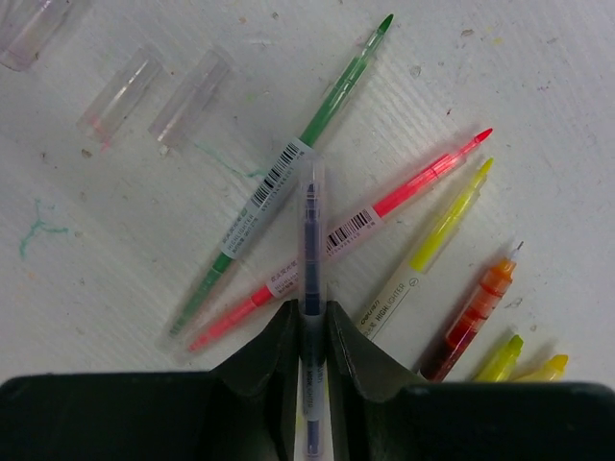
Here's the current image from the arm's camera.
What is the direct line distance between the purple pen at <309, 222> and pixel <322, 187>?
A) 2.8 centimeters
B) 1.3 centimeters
B)
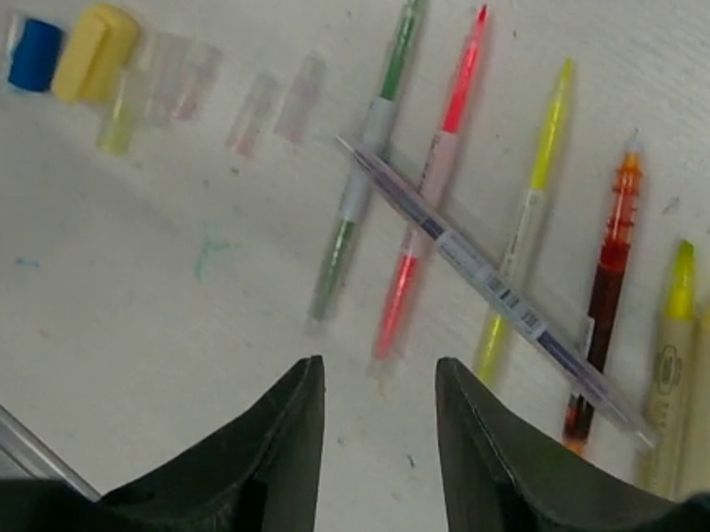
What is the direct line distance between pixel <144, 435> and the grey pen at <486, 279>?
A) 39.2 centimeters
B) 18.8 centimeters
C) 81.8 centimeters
B)
